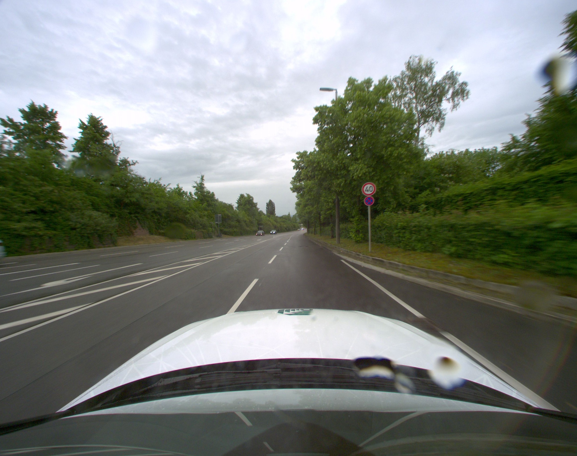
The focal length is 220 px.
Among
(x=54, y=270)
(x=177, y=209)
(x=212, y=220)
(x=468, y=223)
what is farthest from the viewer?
(x=212, y=220)

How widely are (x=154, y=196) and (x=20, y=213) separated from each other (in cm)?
1462

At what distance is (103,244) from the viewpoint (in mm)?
17489

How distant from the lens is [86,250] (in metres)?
15.7

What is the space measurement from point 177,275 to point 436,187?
16.4 metres

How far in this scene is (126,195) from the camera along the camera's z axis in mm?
23545

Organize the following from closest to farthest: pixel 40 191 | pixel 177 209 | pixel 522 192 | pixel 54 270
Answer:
pixel 522 192 → pixel 54 270 → pixel 40 191 → pixel 177 209

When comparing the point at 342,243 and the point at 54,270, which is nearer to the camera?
the point at 54,270

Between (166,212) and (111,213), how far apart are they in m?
8.91

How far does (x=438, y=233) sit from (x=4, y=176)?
23.3m

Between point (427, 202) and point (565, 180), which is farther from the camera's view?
point (427, 202)

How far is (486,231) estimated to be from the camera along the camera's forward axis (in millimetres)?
5023

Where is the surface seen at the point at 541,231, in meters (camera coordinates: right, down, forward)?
(4.55, 0.08, 3.95)

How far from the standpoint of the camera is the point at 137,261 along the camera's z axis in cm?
1077

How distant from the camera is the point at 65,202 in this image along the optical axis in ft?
51.2

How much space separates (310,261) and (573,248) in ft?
24.3

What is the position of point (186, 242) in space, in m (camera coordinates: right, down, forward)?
(-13.57, 1.99, 27.63)

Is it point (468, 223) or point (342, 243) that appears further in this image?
point (342, 243)

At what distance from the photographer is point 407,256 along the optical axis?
752 centimetres

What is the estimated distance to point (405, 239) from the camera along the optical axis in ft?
27.7

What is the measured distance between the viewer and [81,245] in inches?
621

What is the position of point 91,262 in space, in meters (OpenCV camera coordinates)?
(-10.22, 1.77, 10.95)

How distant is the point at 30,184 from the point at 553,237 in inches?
949
